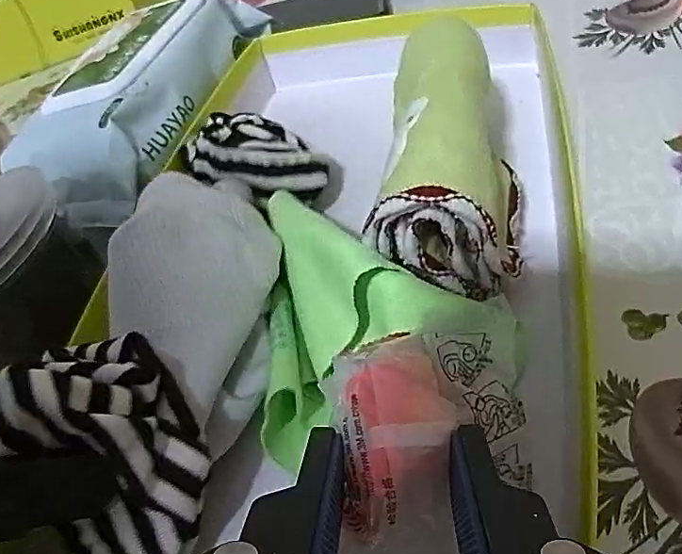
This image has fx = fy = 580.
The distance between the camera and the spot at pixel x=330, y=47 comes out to 291 mm.
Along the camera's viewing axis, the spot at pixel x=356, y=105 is 281 mm out.
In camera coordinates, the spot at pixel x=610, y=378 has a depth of 154 mm.
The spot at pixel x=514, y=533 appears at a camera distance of 81 mm.
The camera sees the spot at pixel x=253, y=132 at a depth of 230 mm.
